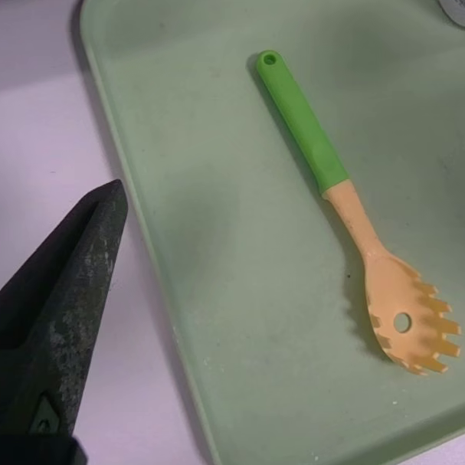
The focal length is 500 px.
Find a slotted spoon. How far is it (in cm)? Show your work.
Position in the image: (352, 210)
Edge pixels: (256, 69), (442, 371)
Apparent size = √((442 − 256)² + (371 − 69)²) = 355 px
Actual size ≈ 17.0 cm
Depth = focal length × actual size / apparent size = 500 × 17.0 / 355 = 23.9 cm
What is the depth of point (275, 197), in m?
0.245
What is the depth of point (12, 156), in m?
0.231
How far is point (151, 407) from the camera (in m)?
0.222
